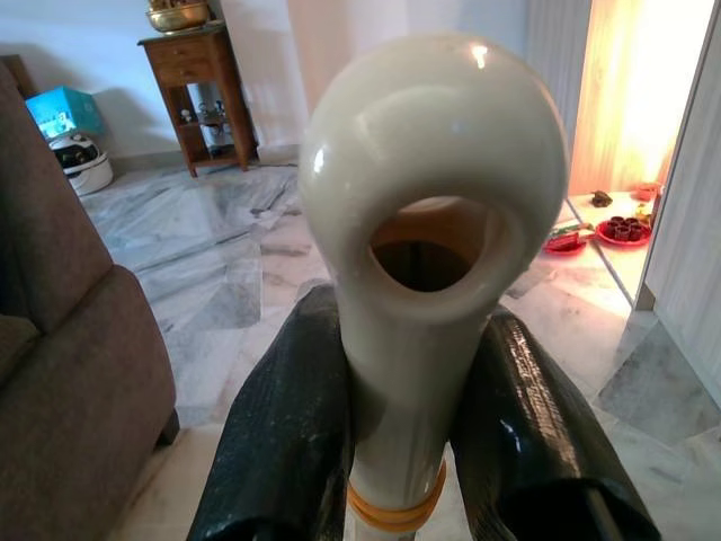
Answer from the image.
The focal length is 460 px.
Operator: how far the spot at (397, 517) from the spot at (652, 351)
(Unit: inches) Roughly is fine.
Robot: 46 inches
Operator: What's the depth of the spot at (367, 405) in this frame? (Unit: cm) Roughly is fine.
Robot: 7 centimeters
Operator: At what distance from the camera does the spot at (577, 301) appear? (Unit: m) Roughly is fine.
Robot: 1.22 meters
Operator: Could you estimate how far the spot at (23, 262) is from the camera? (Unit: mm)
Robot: 766 millimeters
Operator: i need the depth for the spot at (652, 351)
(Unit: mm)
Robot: 1045 millimeters
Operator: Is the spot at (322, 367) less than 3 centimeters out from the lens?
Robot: no
